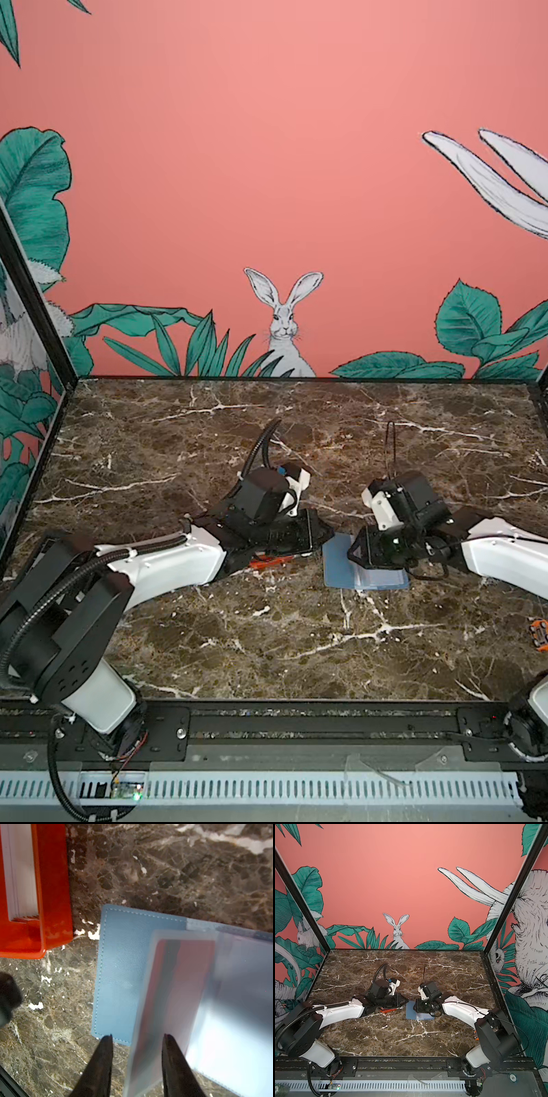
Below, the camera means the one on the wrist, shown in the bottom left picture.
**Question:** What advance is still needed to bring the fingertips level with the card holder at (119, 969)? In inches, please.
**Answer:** Around 2.0in.

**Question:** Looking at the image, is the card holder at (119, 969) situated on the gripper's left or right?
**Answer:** Left.

